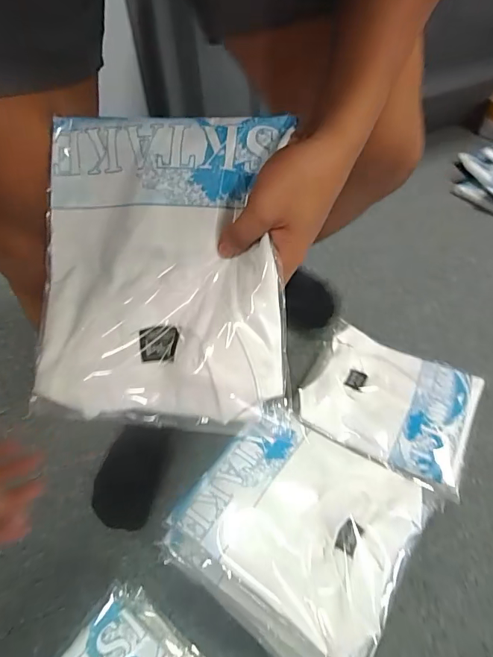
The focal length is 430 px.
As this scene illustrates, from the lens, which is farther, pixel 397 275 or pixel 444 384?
pixel 397 275

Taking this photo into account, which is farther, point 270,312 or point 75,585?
point 75,585

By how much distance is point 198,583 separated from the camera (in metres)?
0.653

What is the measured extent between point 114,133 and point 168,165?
0.197 feet

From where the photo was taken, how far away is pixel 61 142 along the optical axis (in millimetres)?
386

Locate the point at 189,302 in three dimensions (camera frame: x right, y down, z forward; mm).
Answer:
(-51, -23, 377)

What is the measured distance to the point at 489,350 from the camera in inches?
37.01

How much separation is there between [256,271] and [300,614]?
0.385 meters

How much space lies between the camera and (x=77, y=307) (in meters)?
0.398

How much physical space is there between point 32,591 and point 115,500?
169 mm

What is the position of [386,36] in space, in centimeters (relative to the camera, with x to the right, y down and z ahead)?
(9.8, -20.4, 30.0)

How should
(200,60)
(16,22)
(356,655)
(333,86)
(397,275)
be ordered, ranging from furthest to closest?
(200,60) → (397,275) → (356,655) → (16,22) → (333,86)

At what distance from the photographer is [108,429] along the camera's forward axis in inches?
33.24

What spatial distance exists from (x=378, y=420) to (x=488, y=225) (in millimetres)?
825

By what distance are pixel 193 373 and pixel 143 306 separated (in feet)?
0.259

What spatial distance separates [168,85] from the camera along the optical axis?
130.2 centimetres

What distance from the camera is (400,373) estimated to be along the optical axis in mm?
744

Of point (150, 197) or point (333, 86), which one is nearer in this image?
point (333, 86)

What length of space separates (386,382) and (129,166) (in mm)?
549

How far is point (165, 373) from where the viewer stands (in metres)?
0.373

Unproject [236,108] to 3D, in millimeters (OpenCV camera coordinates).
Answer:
(-28, -585, 1140)

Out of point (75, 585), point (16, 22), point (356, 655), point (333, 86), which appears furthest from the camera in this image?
point (75, 585)

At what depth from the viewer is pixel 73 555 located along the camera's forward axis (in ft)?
2.257
